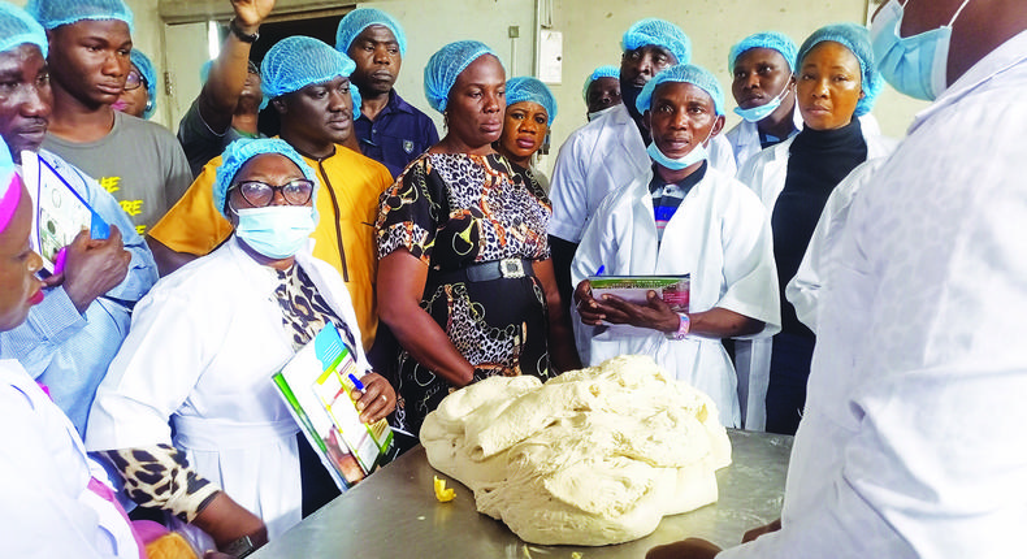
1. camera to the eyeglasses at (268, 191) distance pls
approx. 1.49 metres
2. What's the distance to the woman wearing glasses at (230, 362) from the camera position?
approx. 1.36 metres
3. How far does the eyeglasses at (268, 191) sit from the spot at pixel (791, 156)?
approx. 1.30 metres
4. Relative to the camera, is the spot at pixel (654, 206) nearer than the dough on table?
no
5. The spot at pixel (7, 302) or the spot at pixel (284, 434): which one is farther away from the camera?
the spot at pixel (284, 434)
